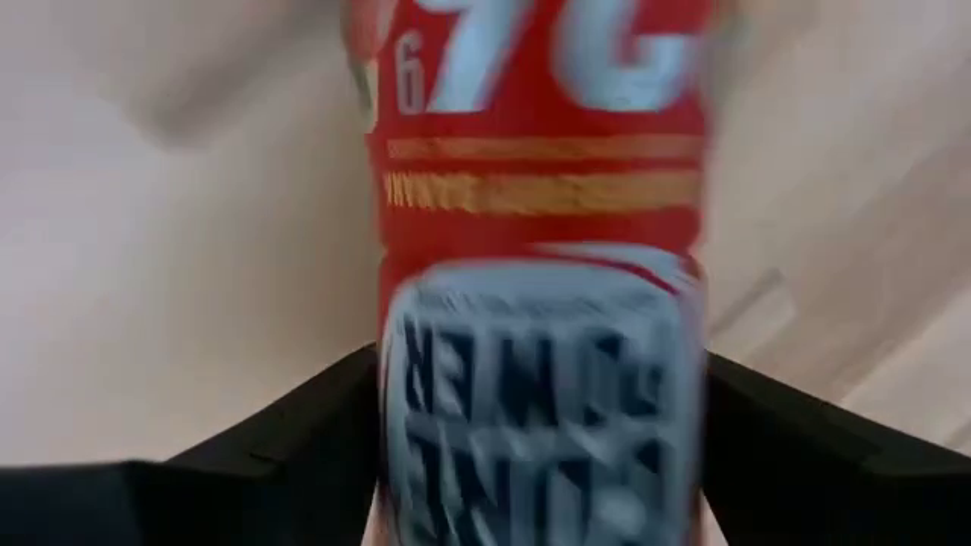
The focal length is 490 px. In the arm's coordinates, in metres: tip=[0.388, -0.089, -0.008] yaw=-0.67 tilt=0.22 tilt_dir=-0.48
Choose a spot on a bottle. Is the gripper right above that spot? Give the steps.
Bottle: at (540, 228)
Where the gripper would land: (535, 363)
Offset right in the image ≈ -0.011 m
Offset up in the image ≈ 0.038 m
Image right, in the arm's axes = (cos(yaw), sin(yaw)) = (cos(-0.67), sin(-0.67)) = (0.784, -0.621)
Image up, in the arm's axes = (-sin(yaw), cos(yaw)) = (0.621, 0.784)
Move = offset right · image right + offset up · image up = -0.011 · (0.784, -0.621) + 0.038 · (0.621, 0.784) = (0.015, 0.037) m
New position = tip + move = (0.388, -0.089) + (0.015, 0.037) = (0.403, -0.052) m
Length of the move = √(0.015² + 0.037²) = 0.040 m
Lined up (within 0.02 m)? 0.040 ≥ 0.02, so no
